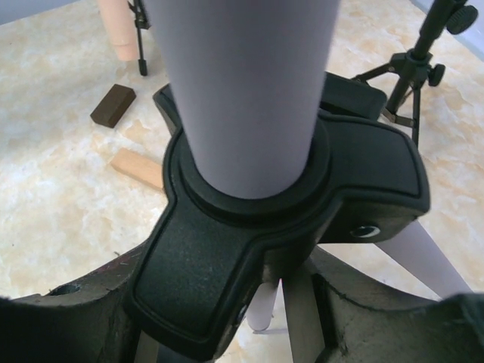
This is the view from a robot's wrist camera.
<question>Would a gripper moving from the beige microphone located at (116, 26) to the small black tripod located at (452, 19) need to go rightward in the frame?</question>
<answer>Yes</answer>
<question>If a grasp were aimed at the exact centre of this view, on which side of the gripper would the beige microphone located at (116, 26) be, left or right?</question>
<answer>Left</answer>
